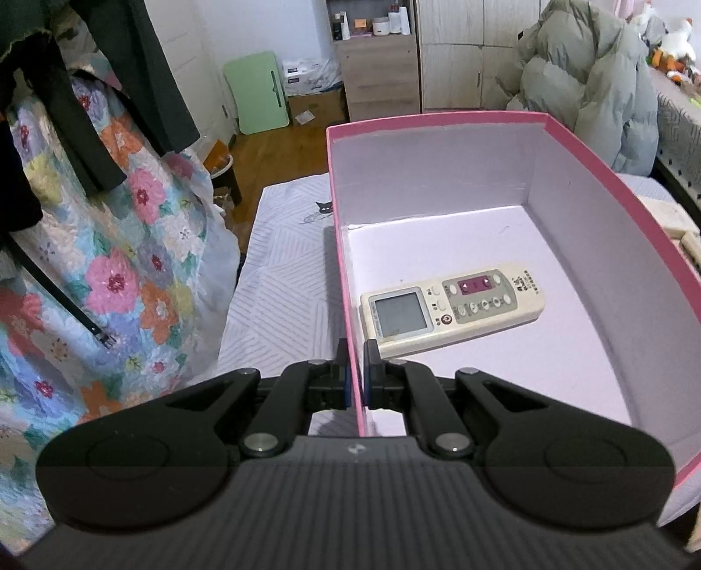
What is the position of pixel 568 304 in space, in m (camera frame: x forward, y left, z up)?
(0.234, -0.180, -0.028)

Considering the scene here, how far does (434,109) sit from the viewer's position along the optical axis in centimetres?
183.4

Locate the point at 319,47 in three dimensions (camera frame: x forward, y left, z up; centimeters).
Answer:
(177.0, 23.4, 145.9)

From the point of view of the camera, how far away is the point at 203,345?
0.938 m

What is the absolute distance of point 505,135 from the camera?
250 millimetres

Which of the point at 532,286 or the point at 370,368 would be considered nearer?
the point at 370,368

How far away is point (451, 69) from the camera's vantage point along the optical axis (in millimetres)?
1608

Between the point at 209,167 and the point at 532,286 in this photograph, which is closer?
the point at 532,286

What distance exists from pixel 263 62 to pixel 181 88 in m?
0.660

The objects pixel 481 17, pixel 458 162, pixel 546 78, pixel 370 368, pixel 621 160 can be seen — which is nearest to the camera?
pixel 370 368

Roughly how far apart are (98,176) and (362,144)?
0.723m

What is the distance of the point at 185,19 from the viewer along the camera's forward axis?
134.2 cm

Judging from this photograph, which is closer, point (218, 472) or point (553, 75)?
point (218, 472)

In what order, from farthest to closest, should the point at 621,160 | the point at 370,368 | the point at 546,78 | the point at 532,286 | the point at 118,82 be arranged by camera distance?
the point at 546,78, the point at 621,160, the point at 118,82, the point at 532,286, the point at 370,368

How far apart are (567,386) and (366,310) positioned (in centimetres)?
16.4

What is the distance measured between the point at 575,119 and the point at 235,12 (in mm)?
2061

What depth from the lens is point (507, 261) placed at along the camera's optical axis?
0.896 ft

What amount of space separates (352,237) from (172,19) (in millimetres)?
1961

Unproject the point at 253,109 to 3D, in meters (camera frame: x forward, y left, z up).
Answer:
(2.095, 0.741, 1.171)

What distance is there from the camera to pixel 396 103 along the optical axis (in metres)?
1.818

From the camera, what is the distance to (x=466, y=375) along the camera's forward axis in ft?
0.286

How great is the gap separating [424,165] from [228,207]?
4.581ft

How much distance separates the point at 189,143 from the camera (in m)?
0.692
